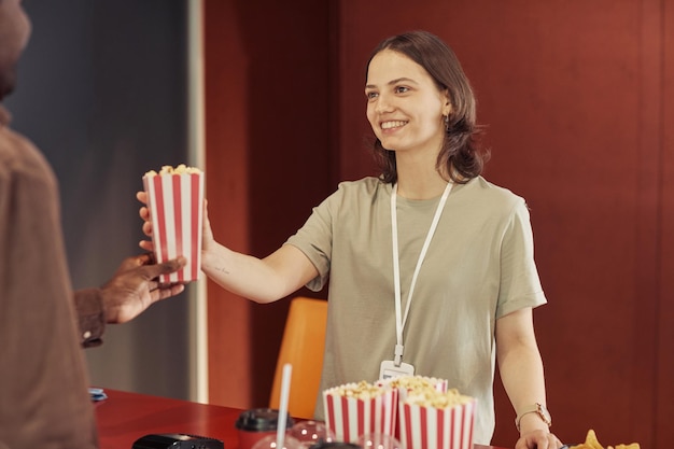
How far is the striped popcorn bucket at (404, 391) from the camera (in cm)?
231.9
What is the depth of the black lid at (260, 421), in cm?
218.6
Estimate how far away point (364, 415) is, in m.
2.247
